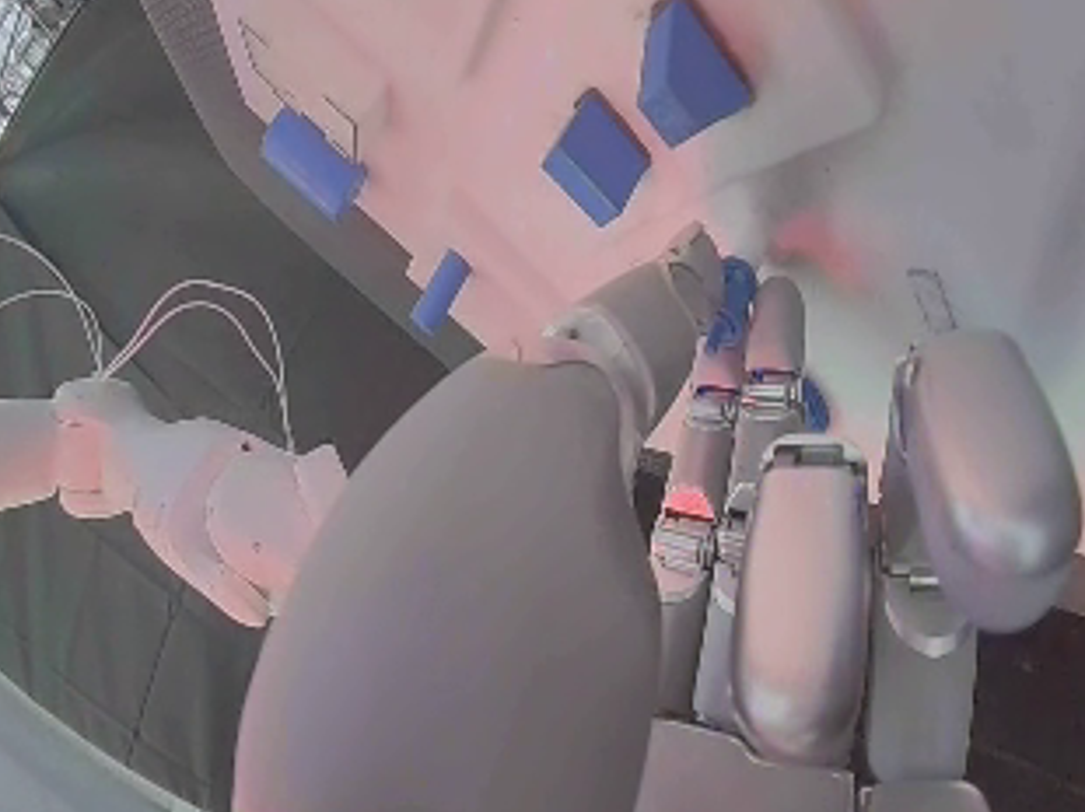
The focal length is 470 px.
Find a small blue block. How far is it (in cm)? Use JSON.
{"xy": [691, 85], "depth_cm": 7.6}
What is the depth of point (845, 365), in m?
0.146
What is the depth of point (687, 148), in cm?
10.5
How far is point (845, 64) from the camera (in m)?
0.068
